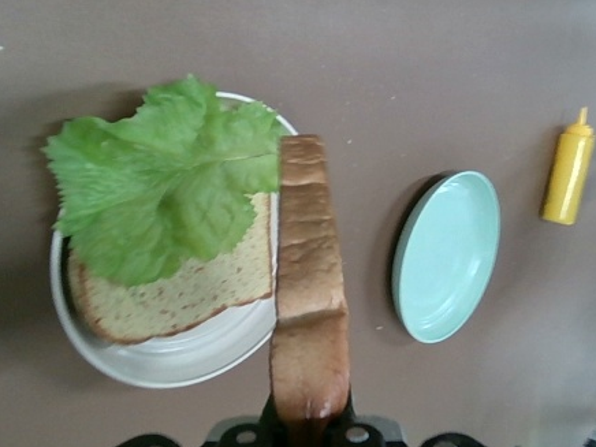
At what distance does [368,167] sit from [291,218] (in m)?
0.344

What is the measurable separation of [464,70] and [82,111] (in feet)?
1.357

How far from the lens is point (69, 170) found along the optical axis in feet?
0.897

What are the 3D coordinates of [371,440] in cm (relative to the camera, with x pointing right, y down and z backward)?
(1.6, 4.8, -11.8)

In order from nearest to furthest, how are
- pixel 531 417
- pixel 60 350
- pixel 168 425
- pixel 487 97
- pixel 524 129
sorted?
1. pixel 60 350
2. pixel 168 425
3. pixel 487 97
4. pixel 524 129
5. pixel 531 417

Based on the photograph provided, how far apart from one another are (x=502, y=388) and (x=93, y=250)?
29.48 inches

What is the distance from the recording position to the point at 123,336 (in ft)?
1.124

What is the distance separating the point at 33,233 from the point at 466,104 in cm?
46.0

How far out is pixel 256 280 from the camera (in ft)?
1.326

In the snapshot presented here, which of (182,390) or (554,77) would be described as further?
(554,77)

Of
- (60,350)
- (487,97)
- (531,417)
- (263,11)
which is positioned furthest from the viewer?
(531,417)

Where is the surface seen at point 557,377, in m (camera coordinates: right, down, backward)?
(0.526, 0.314, -1.045)

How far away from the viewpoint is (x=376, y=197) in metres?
0.512

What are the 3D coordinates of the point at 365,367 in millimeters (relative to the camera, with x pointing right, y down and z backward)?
(73, 152, -566)

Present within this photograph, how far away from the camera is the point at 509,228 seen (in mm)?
735

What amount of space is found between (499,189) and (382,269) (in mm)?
249

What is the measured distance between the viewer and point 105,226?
299 mm

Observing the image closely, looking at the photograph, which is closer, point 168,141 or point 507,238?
point 168,141

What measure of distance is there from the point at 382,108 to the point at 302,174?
13.06 inches

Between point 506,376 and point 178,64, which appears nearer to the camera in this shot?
point 178,64

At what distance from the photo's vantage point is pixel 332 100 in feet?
1.453

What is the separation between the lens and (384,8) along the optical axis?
46.0cm

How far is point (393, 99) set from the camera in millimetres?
496
